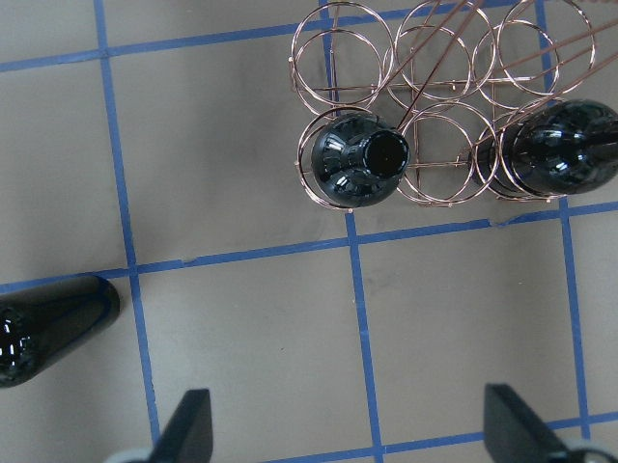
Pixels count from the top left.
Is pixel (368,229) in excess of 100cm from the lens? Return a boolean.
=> false
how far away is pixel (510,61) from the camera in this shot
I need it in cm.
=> ~49.2cm
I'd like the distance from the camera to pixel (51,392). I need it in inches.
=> ~19.6in
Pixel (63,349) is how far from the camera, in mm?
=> ~382mm
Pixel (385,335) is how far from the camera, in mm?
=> ~501mm
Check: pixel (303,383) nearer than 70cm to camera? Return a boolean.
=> true
